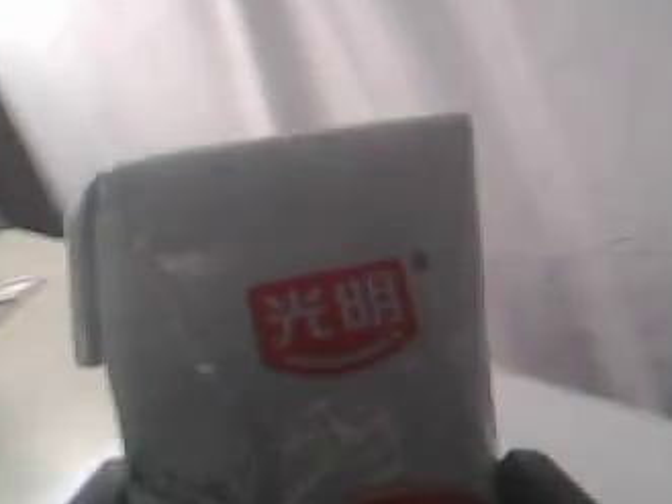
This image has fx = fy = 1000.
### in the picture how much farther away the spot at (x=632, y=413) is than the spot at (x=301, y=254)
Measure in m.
~0.647 m.

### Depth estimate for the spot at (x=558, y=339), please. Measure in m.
~0.991 m.

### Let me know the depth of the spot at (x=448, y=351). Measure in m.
~0.099 m.

